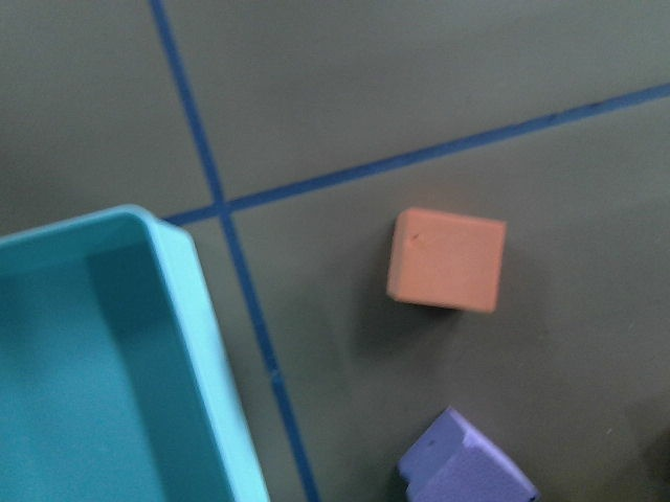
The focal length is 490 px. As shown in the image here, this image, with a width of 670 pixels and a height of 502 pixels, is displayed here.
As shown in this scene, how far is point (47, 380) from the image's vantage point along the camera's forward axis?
14.32 inches

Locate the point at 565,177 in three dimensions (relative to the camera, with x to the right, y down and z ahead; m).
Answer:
(0.175, -0.058, 0.369)

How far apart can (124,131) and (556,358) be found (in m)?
0.37

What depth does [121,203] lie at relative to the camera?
364 millimetres

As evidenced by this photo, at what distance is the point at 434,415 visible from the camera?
371 mm

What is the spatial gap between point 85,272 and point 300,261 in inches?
6.32

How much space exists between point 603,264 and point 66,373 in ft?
1.36

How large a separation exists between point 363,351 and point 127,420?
0.608ft

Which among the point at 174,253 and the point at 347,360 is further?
the point at 347,360

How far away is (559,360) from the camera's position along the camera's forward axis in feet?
1.22

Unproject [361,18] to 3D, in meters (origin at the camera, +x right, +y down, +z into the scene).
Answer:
(0.020, -0.177, 0.365)

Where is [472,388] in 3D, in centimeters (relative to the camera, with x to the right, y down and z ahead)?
(10.5, 10.3, 37.2)

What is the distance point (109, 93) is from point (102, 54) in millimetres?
29

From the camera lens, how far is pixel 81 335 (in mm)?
364

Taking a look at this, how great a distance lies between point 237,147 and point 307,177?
57mm

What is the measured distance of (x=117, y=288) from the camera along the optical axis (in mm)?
363

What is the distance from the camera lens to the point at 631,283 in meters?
0.37

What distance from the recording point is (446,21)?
1.200ft

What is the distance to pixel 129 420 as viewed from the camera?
36.6cm

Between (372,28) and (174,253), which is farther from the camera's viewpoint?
(372,28)

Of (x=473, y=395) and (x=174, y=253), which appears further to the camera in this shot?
(x=473, y=395)
